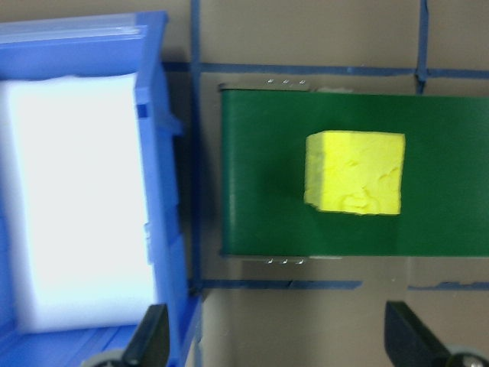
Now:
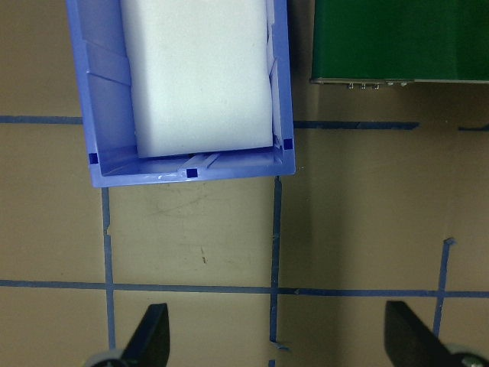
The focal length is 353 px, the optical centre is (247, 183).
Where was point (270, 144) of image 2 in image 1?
hidden
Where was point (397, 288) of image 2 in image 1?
hidden
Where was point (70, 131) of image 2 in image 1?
hidden
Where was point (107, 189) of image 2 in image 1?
hidden
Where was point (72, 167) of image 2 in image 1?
hidden
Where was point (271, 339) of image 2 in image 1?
out of view
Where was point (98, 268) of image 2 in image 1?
hidden
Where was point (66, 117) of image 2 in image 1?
hidden
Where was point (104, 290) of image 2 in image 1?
hidden
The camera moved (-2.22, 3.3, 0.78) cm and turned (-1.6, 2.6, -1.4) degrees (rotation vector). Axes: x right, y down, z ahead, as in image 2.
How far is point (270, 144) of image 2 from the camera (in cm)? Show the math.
Same point in image 1: hidden, so can't triangulate
Depth by eye ~ 44.1 cm
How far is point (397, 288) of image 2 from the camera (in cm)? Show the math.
Same point in image 1: hidden, so can't triangulate
Depth by eye ~ 50.8 cm
